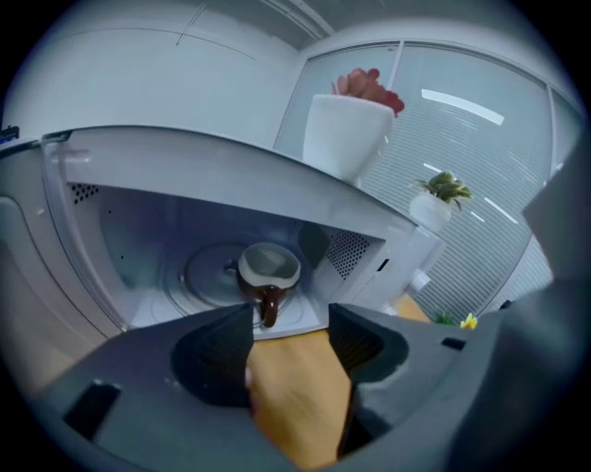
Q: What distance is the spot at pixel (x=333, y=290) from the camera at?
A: 0.199 metres.
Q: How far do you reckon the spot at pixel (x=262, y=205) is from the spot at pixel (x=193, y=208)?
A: 0.301 metres.
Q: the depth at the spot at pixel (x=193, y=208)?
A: 0.277 metres.
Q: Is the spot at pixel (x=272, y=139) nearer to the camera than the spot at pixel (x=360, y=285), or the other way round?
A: The spot at pixel (x=360, y=285).
